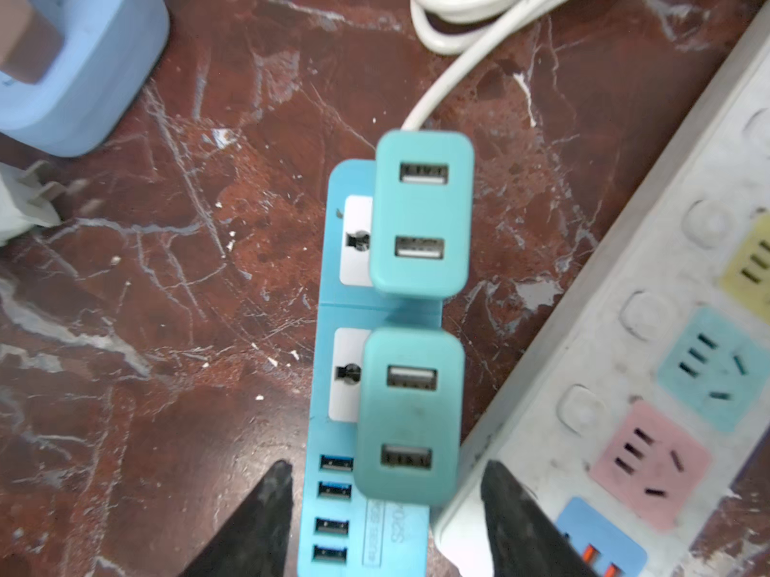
Question: Which half of the photo should I crop off to keep the plug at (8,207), left or right?
Answer: right

Question: With focus locked on the teal adapter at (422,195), does the teal power strip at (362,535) sit behind the focus or in front of the focus?
Answer: behind the focus

Question: Suppose you stand behind the camera facing the same way. Which shoulder, right or left, is the plug closer to?
Answer: left

